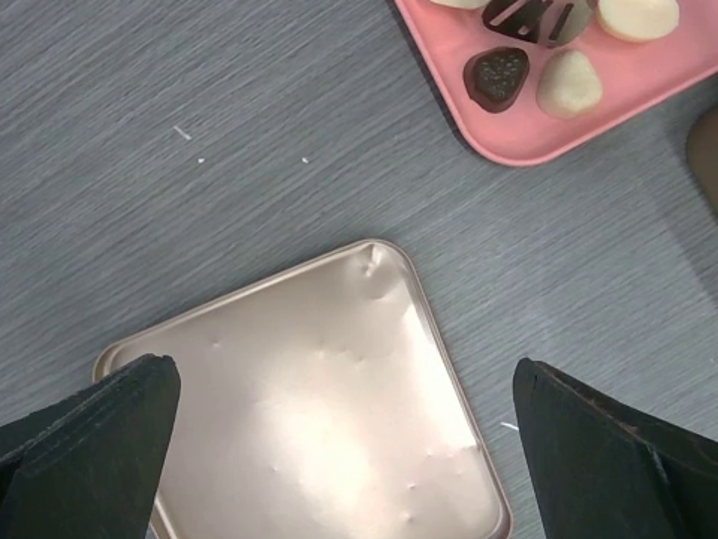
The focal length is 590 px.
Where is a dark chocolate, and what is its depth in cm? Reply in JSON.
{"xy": [494, 74], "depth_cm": 28.4}
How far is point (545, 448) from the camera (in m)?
0.127
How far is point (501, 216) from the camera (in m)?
0.308
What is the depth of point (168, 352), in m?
0.323
